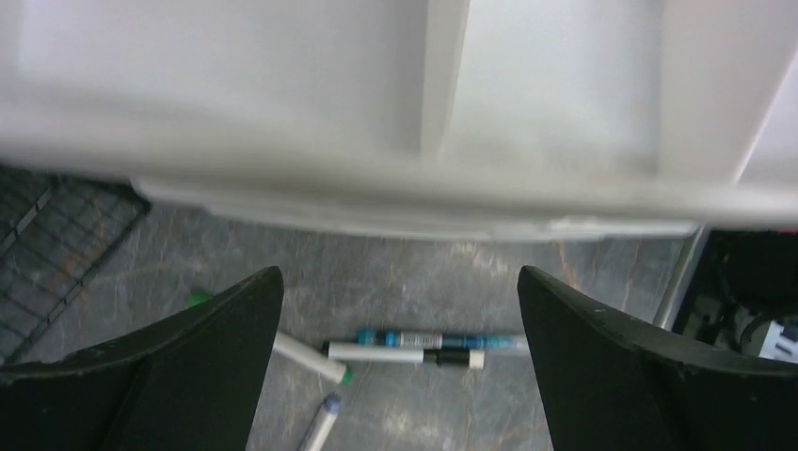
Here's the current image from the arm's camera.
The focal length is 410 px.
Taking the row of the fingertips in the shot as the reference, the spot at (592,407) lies below it.
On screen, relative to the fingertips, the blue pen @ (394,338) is lower.
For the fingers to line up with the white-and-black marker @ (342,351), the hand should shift 0.04 m to the left.
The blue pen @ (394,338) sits 0.15 m from the gripper's fingertips.
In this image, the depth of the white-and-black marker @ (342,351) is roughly 0.28 m.
